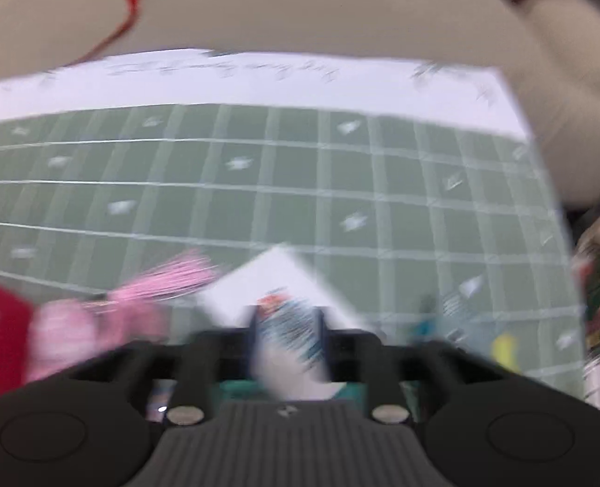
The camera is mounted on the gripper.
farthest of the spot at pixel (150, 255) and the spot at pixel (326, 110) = spot at pixel (326, 110)
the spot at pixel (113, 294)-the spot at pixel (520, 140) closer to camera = spot at pixel (113, 294)
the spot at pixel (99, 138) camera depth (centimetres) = 28.9
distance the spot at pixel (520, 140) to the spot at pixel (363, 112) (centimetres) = 18.3
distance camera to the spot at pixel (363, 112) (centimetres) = 31.5
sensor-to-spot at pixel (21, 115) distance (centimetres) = 30.6
